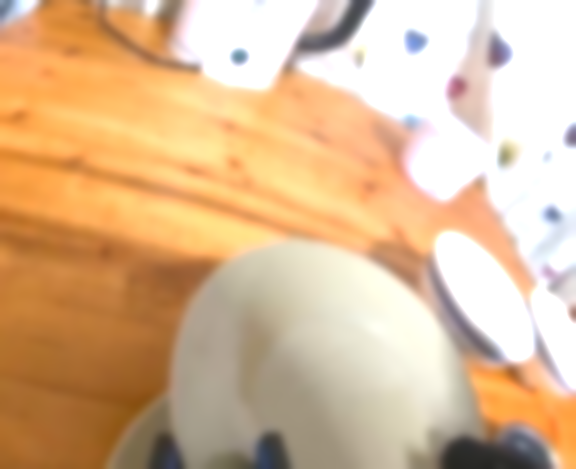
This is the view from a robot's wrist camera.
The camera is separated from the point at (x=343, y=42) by 53.0 cm.
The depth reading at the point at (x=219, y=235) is 28.5 cm.
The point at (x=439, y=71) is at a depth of 71.8 cm.
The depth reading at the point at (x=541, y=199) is 95.4 cm.
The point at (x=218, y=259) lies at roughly 26.8 cm from the camera.
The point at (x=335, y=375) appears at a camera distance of 16.3 cm.
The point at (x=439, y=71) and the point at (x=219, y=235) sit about 62.1 cm from each other.
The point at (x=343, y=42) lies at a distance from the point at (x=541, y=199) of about 71.0 cm.
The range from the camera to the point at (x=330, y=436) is 14.5 cm.
